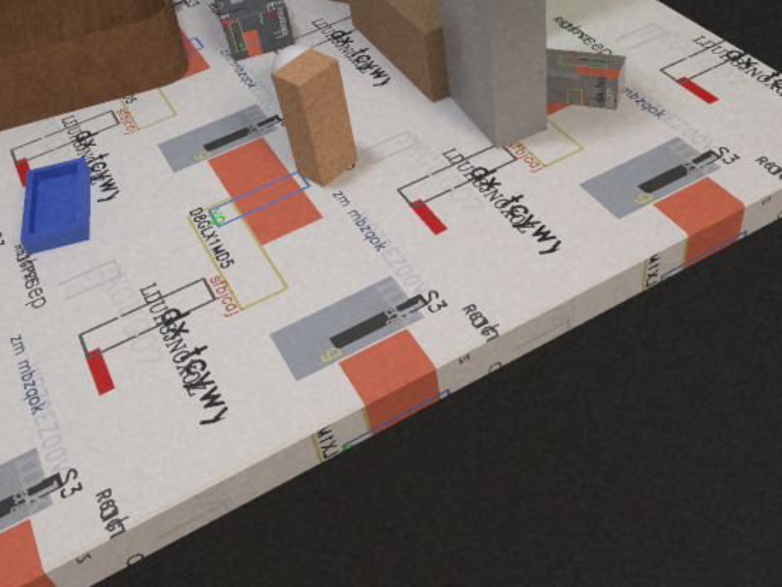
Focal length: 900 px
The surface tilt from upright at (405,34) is 0°.
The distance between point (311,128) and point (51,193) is 0.189m.
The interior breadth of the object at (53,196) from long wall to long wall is 0.029m.
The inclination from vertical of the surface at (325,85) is 0°.
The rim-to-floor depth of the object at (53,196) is 0.008m.
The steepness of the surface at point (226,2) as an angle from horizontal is 0°.
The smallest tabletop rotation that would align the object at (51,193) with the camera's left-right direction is 77°.
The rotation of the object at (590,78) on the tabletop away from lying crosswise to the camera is 21°.
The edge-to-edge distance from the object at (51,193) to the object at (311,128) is 0.135m.
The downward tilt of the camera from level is 47°.
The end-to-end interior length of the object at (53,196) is 0.062m.
